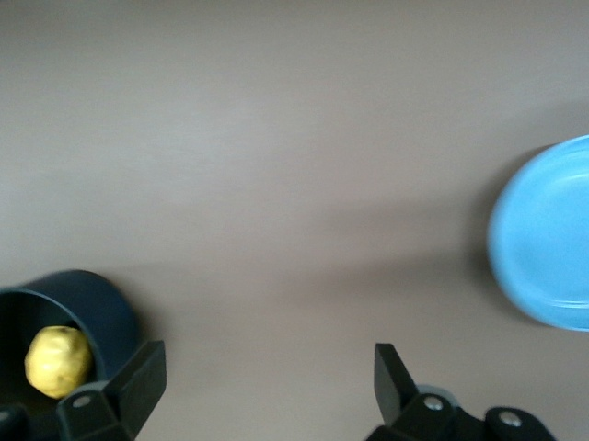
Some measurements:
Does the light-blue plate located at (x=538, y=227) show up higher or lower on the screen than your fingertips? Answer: Higher
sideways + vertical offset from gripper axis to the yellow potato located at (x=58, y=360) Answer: 241 mm to the left, then 112 mm down
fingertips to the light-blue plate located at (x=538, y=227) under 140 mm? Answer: Nope
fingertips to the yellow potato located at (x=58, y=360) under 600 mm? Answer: Yep
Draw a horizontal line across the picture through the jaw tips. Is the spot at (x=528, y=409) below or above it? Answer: Below
